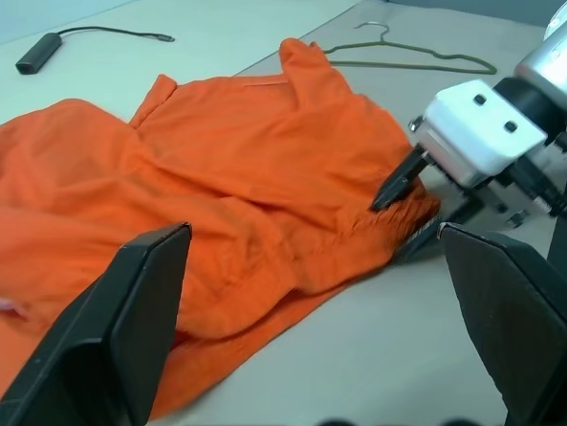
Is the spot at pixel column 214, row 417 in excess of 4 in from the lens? Yep.
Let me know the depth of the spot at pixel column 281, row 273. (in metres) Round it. I'd say 0.25 m.
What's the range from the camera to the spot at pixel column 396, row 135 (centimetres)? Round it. Maybe 34 cm.
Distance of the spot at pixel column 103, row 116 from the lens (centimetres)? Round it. Maybe 40 cm.
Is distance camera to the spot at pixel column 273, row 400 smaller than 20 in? Yep.
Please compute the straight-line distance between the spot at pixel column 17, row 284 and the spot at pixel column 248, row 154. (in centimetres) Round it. Estimated: 20 cm.
